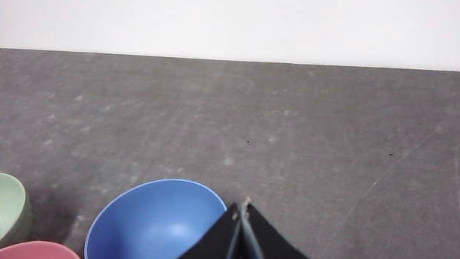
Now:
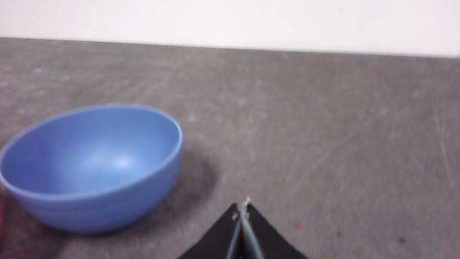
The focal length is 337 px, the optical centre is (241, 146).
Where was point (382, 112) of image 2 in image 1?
[405, 152]
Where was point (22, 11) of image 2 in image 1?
[53, 26]
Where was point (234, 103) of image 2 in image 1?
[265, 140]
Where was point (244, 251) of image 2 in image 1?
on the gripper
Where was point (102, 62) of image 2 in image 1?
[137, 85]
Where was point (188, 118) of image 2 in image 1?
[225, 160]
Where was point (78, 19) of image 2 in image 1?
[108, 33]
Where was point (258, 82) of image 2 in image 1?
[286, 111]
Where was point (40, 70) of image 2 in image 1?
[81, 98]
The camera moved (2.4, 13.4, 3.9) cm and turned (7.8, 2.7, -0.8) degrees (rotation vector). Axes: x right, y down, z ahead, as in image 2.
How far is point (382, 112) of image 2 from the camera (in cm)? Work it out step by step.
In image 1: (405, 152)
Lens distortion: small
Without the rotation = (405, 152) rotated by (-7.8, -2.7, 0.8) degrees = (387, 200)
Parallax in y = 200 − 112 = 88 px
Pixels from centre = 200 − 146 = 54 px
Depth = (focal length × move down − pixels from centre × move ahead) ÷ parallax = (337 × 13.4 − 54 × 3.9) ÷ 88 = (4515.8 − 210.6) ÷ 88 = 4305.2 ÷ 88 = 48.9 cm
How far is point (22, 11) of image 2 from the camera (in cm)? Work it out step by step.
In image 1: (53, 26)
Lens distortion: small
Without the rotation = (53, 26) rotated by (-7.8, -2.7, 0.8) degrees = (41, 70)
Parallax in y = 70 − 11 = 59 px
Pixels from centre = 70 − 146 = -76 px
Depth = (focal length × move down − pixels from centre × move ahead) ÷ parallax = (337 × 13.4 − (-76) × 3.9) ÷ 59 = (4515.8 − (-296.4)) ÷ 59 = 4812.2 ÷ 59 = 81.6 cm
